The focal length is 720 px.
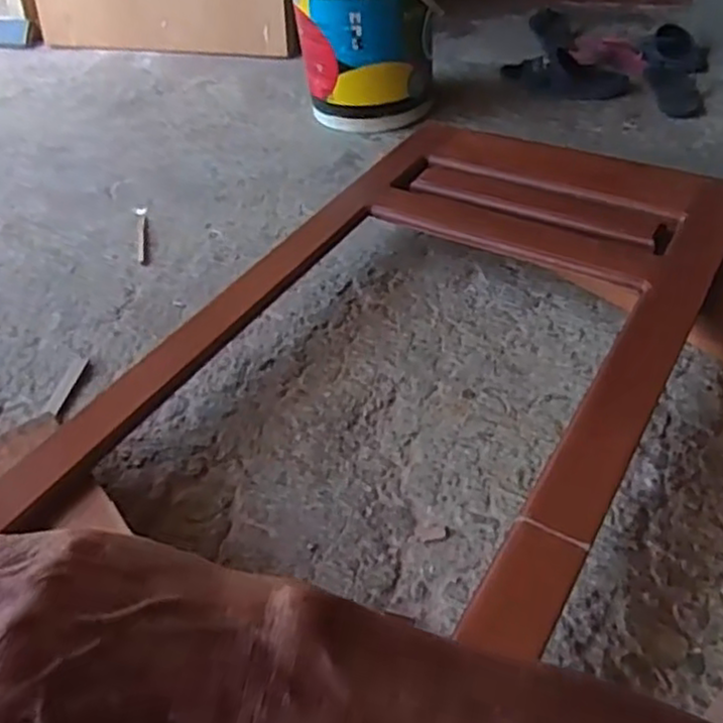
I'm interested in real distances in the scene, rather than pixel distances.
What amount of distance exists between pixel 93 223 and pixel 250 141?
1.279ft

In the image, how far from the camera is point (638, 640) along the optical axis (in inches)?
27.52

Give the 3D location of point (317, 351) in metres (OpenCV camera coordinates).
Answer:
(-0.063, -0.015, 1.044)

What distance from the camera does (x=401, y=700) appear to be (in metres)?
0.241

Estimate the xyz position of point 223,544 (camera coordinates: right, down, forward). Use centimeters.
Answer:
(-15.6, 20.7, 82.8)

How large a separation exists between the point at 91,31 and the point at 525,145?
1310 millimetres

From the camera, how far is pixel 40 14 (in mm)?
1939

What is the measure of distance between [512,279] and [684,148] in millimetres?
537

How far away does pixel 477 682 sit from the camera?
247 mm

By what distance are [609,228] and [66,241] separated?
0.928 m

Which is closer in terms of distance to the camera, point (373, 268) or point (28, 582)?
point (28, 582)

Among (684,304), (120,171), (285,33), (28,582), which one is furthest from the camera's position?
(285,33)

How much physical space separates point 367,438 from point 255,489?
0.154m

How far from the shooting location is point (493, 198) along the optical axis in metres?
1.148

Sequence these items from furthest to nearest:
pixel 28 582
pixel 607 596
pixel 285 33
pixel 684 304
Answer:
pixel 285 33 > pixel 684 304 > pixel 607 596 > pixel 28 582

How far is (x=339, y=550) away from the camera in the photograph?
2.681ft

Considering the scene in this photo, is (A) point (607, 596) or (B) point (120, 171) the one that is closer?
(A) point (607, 596)

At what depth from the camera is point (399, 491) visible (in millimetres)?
866

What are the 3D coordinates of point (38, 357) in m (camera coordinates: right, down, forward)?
(-0.475, -0.007, 1.085)

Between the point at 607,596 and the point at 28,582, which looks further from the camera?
the point at 607,596

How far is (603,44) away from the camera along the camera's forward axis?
176.4 centimetres

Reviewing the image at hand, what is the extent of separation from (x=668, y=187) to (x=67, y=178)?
1.133m

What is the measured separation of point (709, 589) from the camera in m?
0.730
